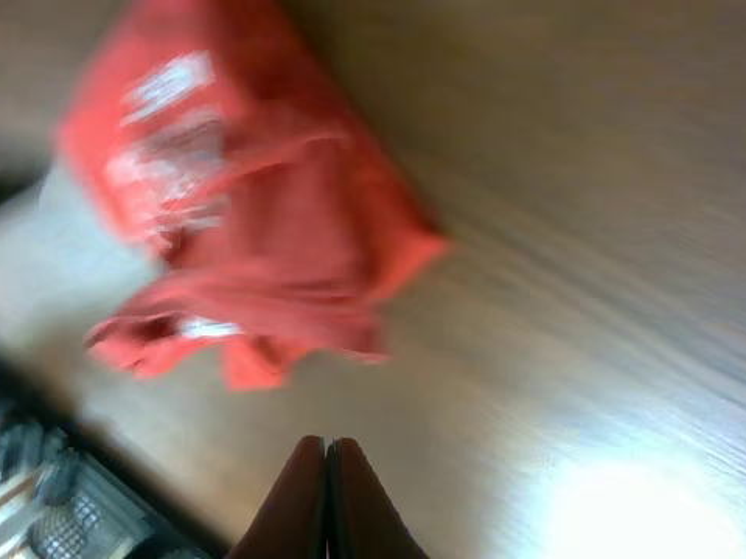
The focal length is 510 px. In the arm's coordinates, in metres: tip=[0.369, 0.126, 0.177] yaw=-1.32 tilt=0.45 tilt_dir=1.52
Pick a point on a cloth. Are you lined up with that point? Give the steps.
Cloth: pixel (235, 171)
Going straight down, the gripper lands at: (482, 248)
Gap right in the picture ≈ -0.101 m
Gap up in the picture ≈ 0.039 m
Picture right, in the arm's axes = (cos(yaw), sin(yaw)) = (cos(-1.32), sin(-1.32)) = (0.248, -0.969)
Picture up, in the arm's axes = (-sin(yaw), cos(yaw)) = (0.969, 0.248)
Move = gap right × picture right + gap up × picture up = -0.101 × (0.248, -0.969) + 0.039 × (0.969, 0.248) = (0.013, 0.108) m
Goal = tip + move = (0.369, 0.126) + (0.013, 0.108) = (0.382, 0.234) m
Distance to move = √(0.013² + 0.108²) = 0.109 m
Lined up (within 0.02 m)? 0.109 ≥ 0.02, so no
